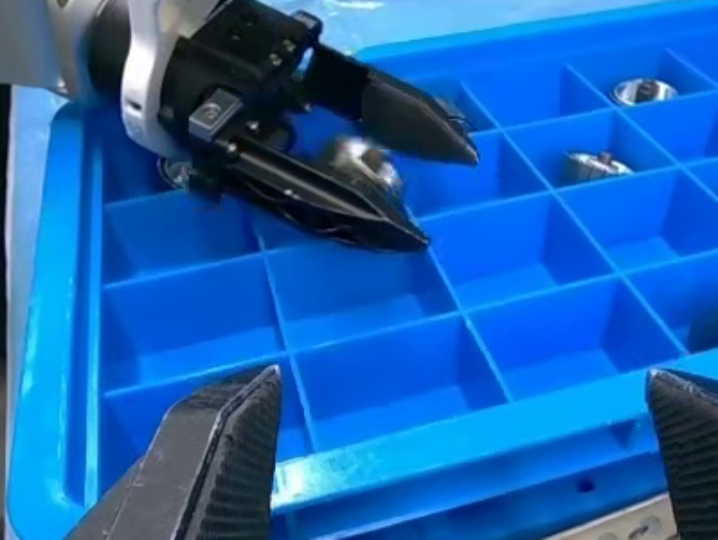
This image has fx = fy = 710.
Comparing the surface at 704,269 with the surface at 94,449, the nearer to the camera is the surface at 94,449.
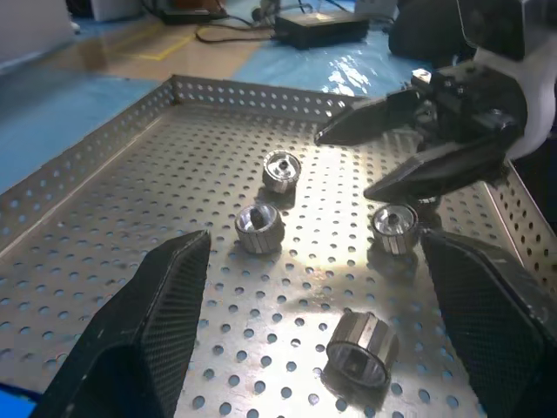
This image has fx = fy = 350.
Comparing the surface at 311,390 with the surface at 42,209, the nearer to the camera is the surface at 311,390.
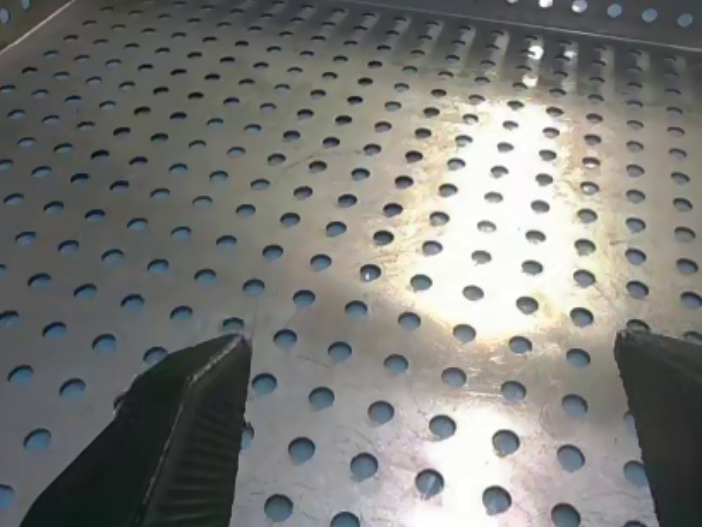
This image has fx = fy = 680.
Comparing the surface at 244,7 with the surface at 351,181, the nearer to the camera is the surface at 351,181.
